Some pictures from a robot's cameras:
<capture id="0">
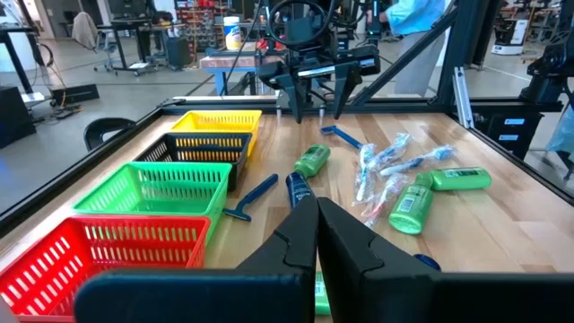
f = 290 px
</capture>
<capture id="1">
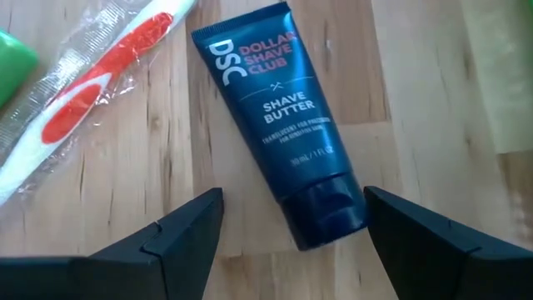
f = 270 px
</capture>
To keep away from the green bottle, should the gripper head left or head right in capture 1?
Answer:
right
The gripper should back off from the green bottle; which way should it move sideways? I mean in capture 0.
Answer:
left
